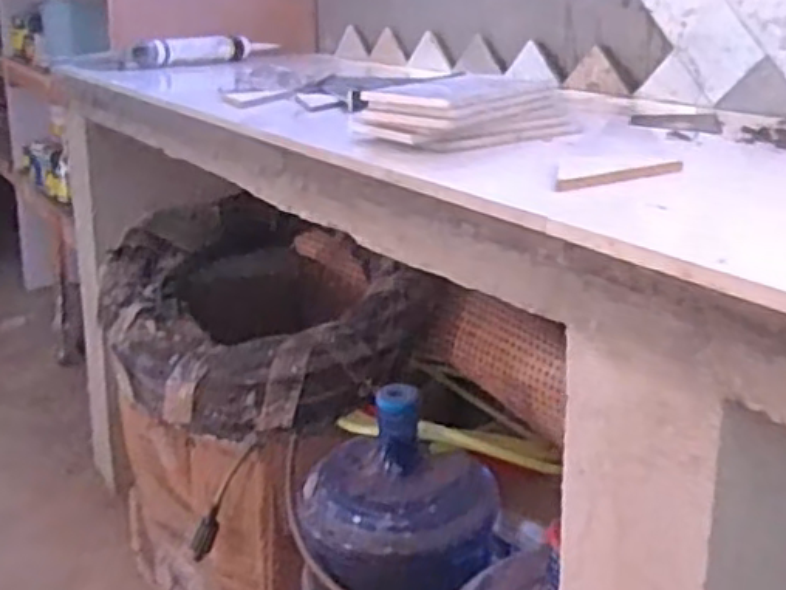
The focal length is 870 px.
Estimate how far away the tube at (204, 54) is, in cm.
166.4
